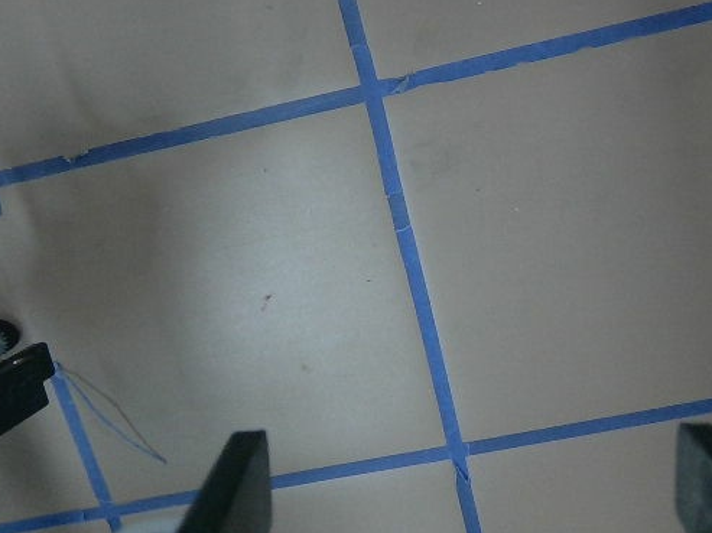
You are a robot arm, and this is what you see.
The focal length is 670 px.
Exercise: find the lateral displacement from the fingertips to the smaller black gear. (Unit: cm)
27.9 left
Along the line the hand is pointing, how far ahead of the fingertips does the smaller black gear lie, in cm? Leave out the unit.
26.1
